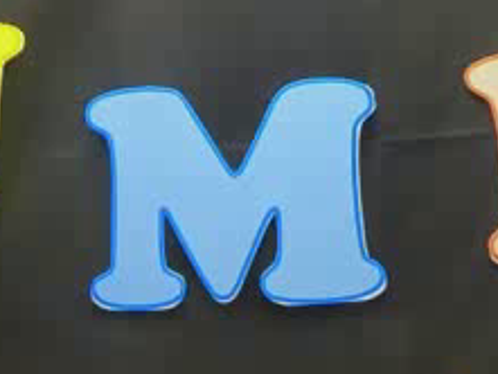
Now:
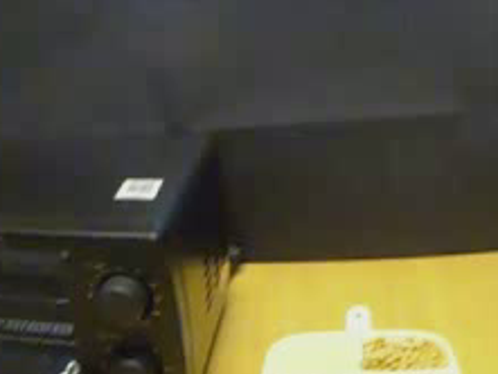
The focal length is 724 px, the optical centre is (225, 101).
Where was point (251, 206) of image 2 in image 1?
out of view
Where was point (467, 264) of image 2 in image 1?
out of view
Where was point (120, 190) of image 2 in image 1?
out of view
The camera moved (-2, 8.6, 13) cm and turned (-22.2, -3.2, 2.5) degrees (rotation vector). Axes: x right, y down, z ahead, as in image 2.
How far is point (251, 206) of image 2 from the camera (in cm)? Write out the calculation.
Same point in image 1: out of view, so can't triangulate
Estimated depth ≈ 74.5 cm
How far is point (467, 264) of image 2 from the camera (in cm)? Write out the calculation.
Same point in image 1: out of view, so can't triangulate
Estimated depth ≈ 70.9 cm
